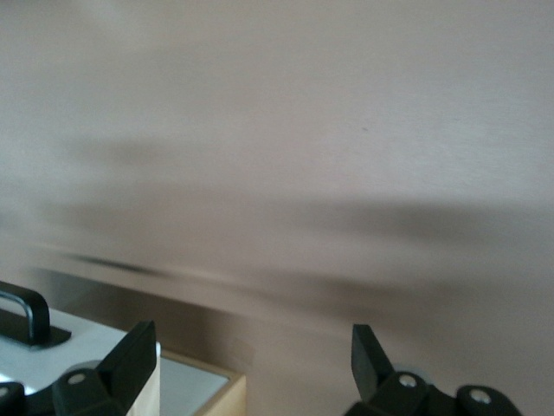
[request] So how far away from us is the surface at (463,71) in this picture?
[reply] 25.5 cm
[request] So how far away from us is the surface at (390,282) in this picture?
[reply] 29.1 cm
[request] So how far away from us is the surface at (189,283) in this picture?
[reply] 38.3 cm
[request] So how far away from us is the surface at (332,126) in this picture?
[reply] 30.0 cm
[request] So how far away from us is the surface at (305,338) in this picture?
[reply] 32.9 cm
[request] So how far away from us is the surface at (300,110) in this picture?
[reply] 31.1 cm
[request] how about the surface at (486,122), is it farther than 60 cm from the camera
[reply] no
